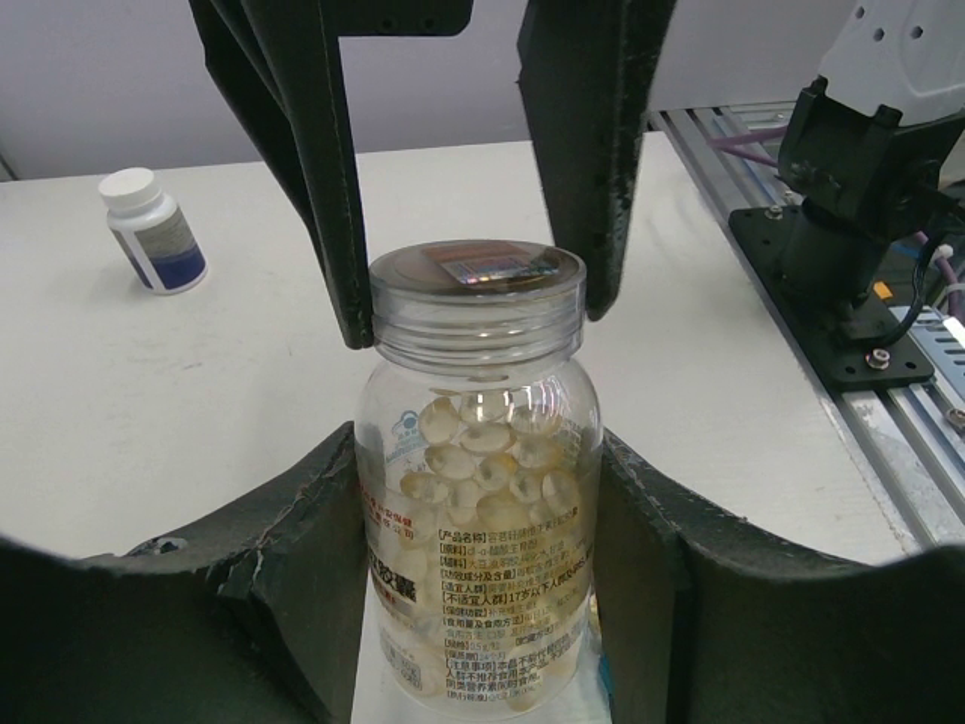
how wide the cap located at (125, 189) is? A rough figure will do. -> 4 centimetres.
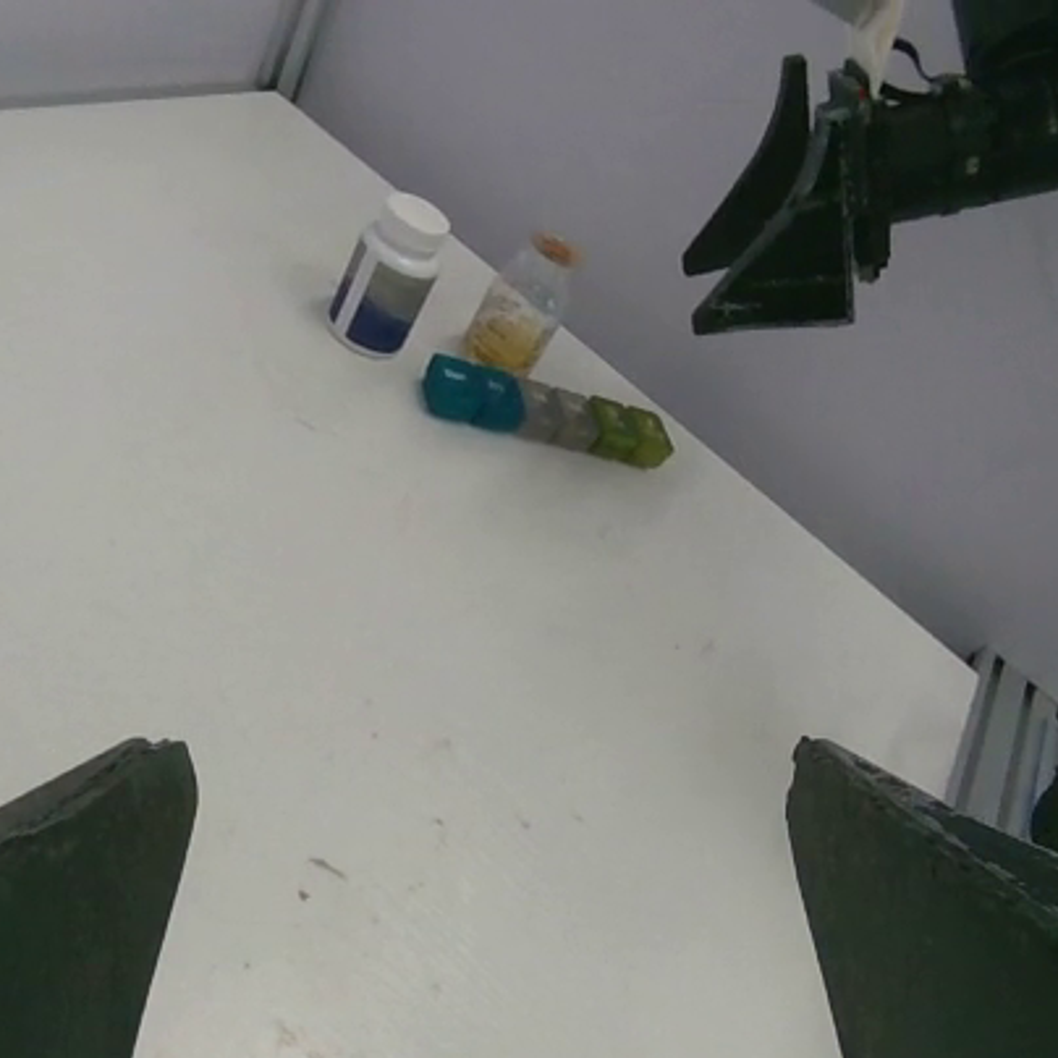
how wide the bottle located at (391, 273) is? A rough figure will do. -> 5 centimetres.
